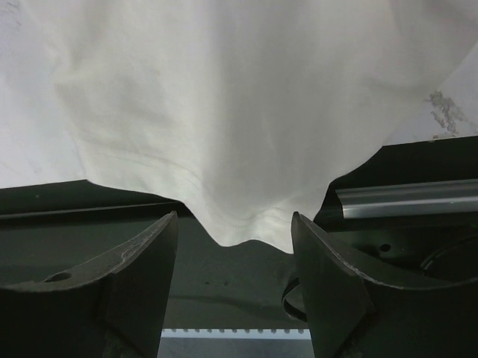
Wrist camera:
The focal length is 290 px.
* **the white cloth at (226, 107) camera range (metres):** 0.16
